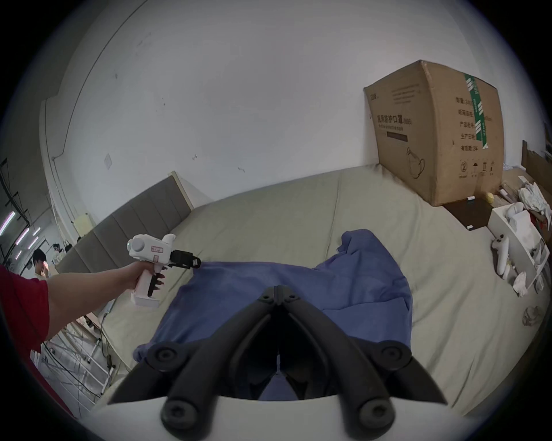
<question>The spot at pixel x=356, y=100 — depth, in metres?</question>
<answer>0.720 m</answer>
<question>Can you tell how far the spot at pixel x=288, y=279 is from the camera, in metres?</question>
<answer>0.375 m</answer>
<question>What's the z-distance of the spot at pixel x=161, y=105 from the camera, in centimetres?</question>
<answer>86.6 cm</answer>
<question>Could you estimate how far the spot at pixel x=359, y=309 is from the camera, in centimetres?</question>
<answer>25.6 cm</answer>
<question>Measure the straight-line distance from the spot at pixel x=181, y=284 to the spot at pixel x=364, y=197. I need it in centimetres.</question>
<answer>76.4 cm</answer>
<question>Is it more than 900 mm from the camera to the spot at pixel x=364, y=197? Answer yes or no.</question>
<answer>no</answer>
